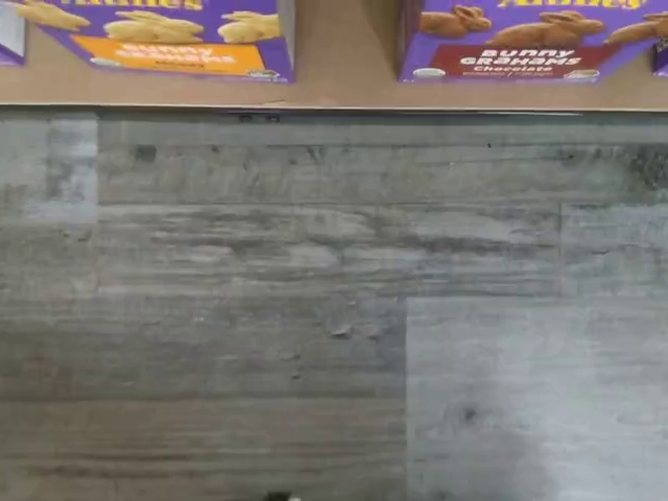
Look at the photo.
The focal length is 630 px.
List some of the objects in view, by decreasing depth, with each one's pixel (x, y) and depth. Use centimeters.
- brown cardboard shelf: [347, 58], 43.9 cm
- purple cracker box: [576, 41], 34.7 cm
- purple cracker box: [245, 40], 34.5 cm

